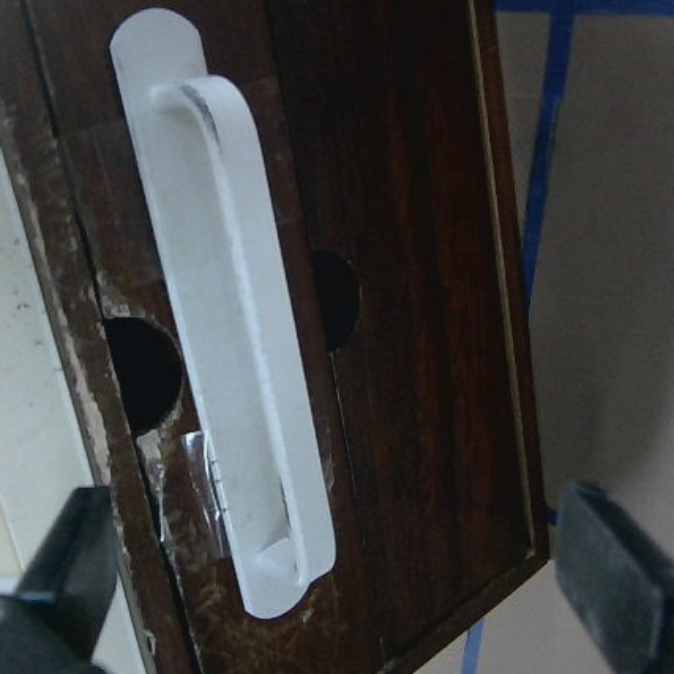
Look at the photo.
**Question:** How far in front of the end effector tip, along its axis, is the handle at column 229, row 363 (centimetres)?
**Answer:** 8.4 centimetres

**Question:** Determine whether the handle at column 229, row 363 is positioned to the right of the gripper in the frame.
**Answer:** no

